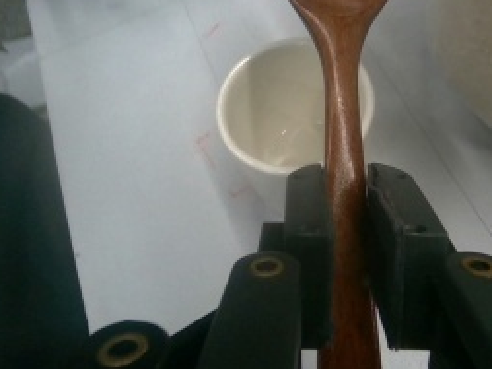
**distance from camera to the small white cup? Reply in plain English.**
It's 20.1 cm away.

